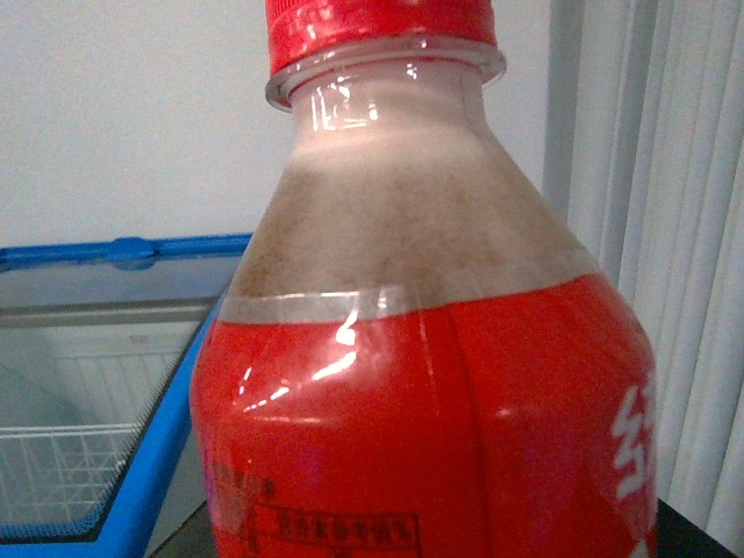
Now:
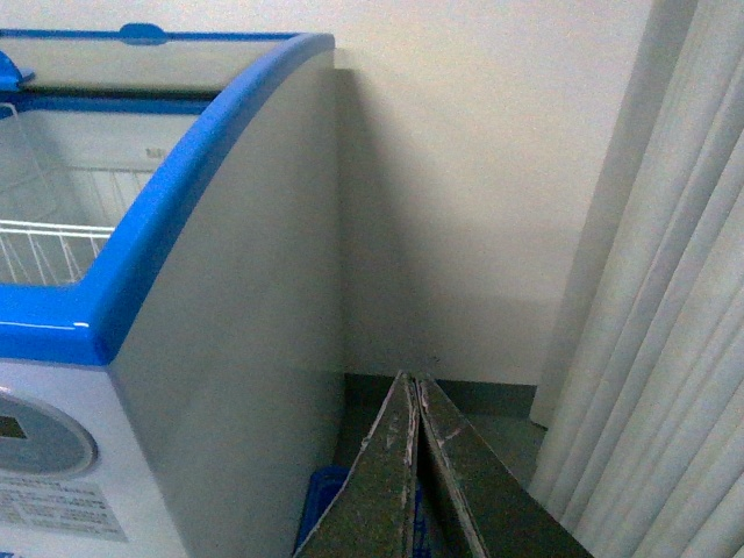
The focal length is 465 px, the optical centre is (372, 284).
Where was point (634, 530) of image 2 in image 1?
out of view
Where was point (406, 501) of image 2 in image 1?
on the gripper
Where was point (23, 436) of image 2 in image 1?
out of view
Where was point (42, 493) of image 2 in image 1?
out of view
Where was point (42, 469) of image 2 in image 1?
out of view
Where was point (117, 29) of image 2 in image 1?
[107, 238]
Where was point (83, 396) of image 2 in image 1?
out of view
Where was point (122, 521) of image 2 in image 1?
out of view
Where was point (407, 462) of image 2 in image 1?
on the gripper
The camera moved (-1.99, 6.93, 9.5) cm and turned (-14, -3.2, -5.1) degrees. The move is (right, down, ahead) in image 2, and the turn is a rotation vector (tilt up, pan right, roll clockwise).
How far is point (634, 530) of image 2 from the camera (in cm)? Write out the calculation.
Same point in image 1: out of view, so can't triangulate
Depth: about 57.0 cm
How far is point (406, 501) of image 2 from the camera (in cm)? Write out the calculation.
Same point in image 1: it moves with the camera, so can't triangulate
Depth: about 6.4 cm
